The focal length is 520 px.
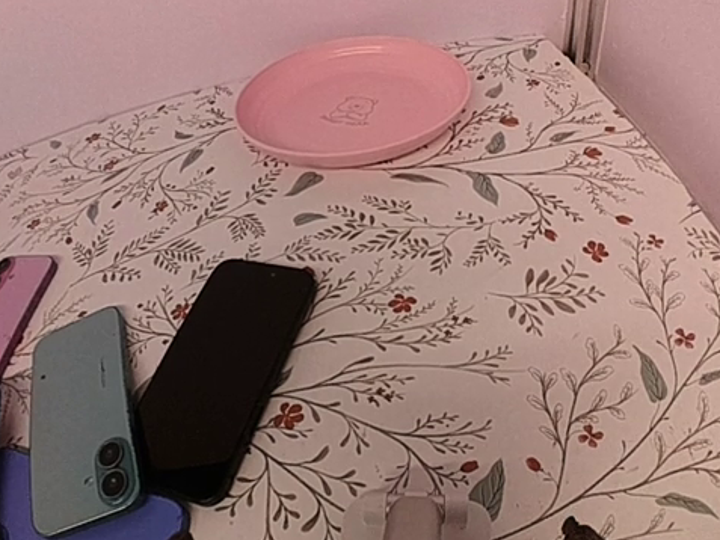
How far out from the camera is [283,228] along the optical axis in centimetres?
34.6

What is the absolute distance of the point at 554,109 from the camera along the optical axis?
0.405m

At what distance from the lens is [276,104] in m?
0.437

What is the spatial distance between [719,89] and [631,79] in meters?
0.134

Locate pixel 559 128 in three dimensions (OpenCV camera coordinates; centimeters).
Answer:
(16.0, -11.6, 38.5)

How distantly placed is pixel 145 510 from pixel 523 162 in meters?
0.333

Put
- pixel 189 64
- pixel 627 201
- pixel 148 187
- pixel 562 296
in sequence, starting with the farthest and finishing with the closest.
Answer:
pixel 189 64 > pixel 148 187 > pixel 627 201 > pixel 562 296

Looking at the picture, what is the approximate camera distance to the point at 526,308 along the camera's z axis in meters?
0.279

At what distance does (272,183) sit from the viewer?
1.248 ft

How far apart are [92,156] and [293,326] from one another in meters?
0.321

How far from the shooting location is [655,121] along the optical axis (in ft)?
1.367

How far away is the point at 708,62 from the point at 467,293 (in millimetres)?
280

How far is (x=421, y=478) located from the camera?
22.4 cm

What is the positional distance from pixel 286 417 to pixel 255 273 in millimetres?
95

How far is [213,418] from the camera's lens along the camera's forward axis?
0.250 m

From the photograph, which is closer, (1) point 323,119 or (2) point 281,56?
(1) point 323,119

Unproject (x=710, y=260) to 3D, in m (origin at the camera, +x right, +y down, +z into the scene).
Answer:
(0.228, -0.009, 0.282)

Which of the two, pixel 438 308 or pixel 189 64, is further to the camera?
pixel 189 64

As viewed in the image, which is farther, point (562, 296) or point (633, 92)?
point (633, 92)

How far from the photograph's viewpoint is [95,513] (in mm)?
208

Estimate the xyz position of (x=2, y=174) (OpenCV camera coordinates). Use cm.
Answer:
(-40.0, -11.2, 47.6)

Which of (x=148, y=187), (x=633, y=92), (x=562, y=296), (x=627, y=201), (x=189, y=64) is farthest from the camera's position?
(x=189, y=64)

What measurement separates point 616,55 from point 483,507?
1.520 feet
